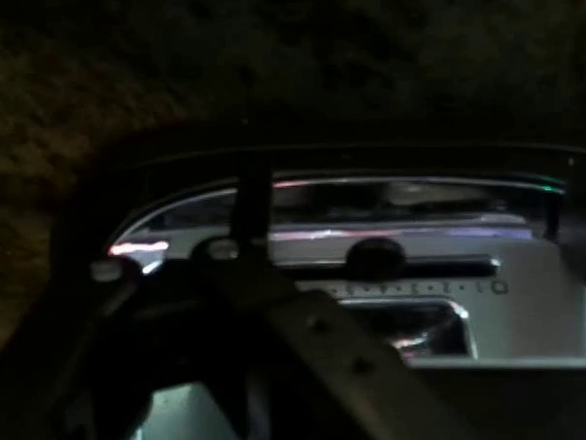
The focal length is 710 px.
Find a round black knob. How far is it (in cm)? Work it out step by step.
Pixel: (376, 253)
Edges: (345, 259), (405, 259)
Size in the image = 405 − 345 = 60 px
Physical size ≈ 1.5 cm
Distance from the camera = focal length × physical size / size in the image = 710 × 1.5 / 60 = 17.8 cm
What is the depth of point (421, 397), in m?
0.079
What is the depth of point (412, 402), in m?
0.078
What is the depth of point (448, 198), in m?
0.179
